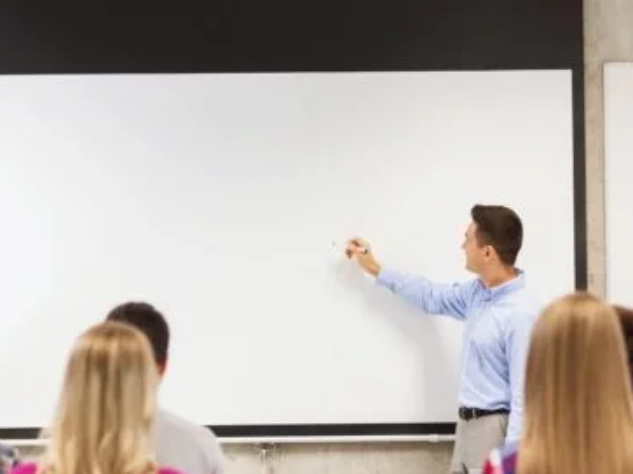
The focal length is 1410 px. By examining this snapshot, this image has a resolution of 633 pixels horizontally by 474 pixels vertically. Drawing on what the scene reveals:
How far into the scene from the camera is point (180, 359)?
6.02m

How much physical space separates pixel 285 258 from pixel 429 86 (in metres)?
0.98

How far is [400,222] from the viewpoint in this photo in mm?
6123

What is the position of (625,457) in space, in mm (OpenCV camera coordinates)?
(585, 418, 2688)

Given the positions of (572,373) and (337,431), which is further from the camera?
(337,431)

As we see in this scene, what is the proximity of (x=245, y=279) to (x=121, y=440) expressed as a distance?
3272mm

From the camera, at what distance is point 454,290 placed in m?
6.00

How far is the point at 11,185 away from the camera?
6.02 metres

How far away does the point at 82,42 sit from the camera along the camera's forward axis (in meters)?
6.11

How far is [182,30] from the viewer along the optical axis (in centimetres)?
614

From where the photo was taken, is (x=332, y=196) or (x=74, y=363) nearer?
(x=74, y=363)

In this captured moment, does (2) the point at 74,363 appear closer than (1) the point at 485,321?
Yes

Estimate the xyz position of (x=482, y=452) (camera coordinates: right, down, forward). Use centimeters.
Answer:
(67, 88, 576)

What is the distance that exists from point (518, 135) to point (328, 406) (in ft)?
4.71

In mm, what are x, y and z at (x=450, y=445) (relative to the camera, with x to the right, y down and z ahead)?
(579, 899, 6093)

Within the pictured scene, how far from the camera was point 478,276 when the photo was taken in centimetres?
594

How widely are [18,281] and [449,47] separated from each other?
6.96ft

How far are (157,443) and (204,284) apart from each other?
2425mm

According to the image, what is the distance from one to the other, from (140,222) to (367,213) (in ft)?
3.20

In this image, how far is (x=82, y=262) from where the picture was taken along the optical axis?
6.02m

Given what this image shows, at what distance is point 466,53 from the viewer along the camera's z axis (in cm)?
621
